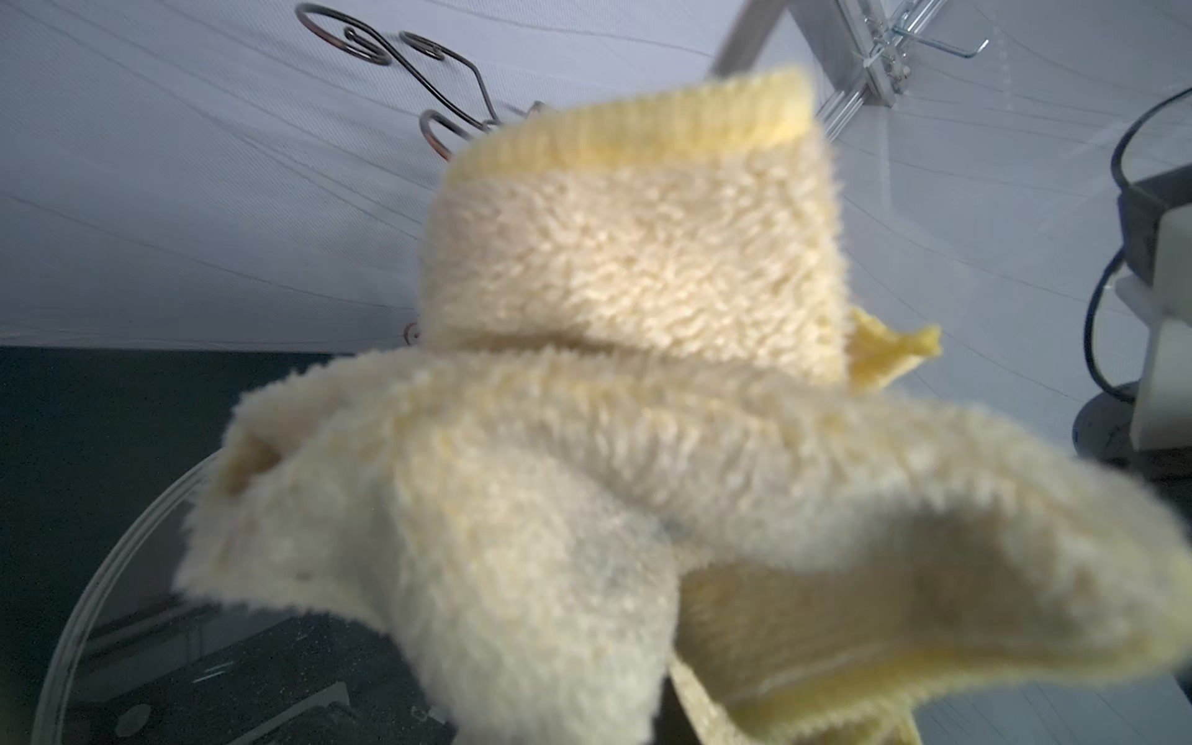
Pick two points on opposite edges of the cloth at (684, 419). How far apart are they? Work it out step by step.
Real size ~ 8.3 cm
Opposite edges: (684, 90), (684, 704)
Size in the image = 704 - 90 = 614 px
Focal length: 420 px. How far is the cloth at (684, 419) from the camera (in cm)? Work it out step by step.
Depth = focal length * real size / size in the image = 420 * 8.3 / 614 = 5.7 cm
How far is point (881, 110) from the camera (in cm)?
62.5
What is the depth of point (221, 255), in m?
0.362
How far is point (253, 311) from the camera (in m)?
0.408
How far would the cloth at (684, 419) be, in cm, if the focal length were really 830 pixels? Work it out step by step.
Depth = focal length * real size / size in the image = 830 * 8.3 / 614 = 11.2 cm
